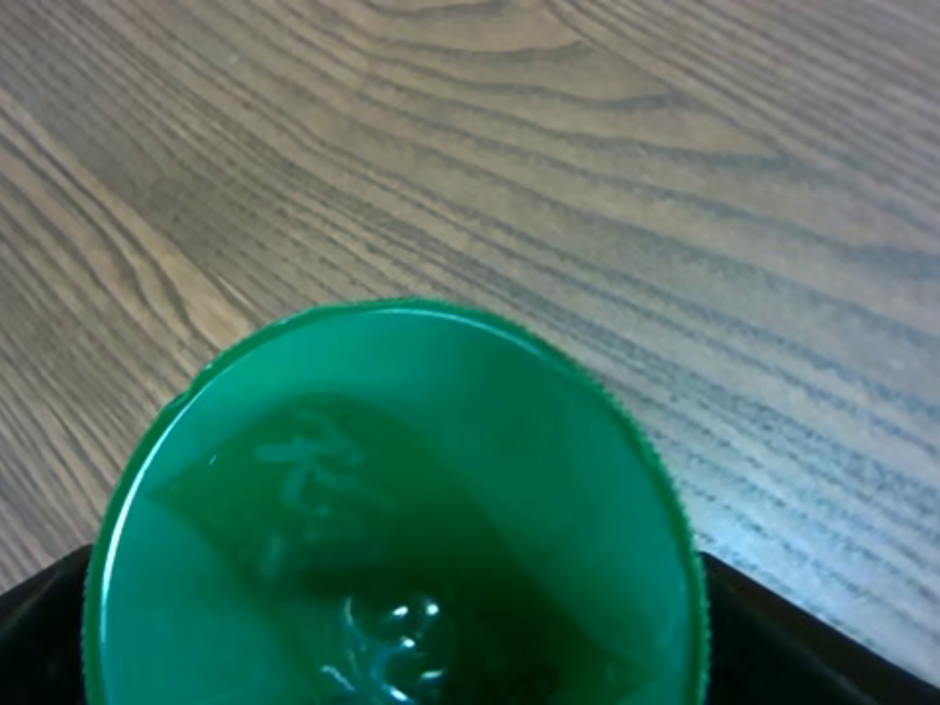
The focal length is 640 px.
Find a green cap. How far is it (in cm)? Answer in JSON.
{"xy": [398, 537], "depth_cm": 8.4}
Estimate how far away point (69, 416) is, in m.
0.170
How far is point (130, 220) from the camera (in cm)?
18.6
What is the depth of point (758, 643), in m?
0.066
